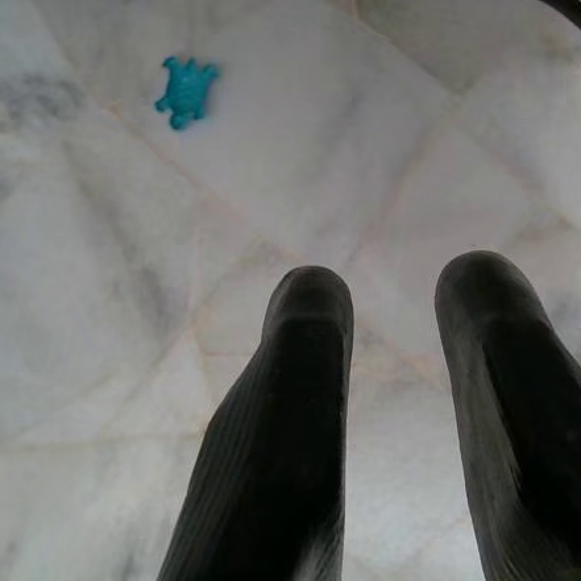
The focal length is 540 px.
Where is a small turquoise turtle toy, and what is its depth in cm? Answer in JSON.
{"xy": [186, 88], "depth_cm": 67.6}
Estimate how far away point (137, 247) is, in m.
0.695
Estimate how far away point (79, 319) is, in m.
0.700
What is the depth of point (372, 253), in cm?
65.9
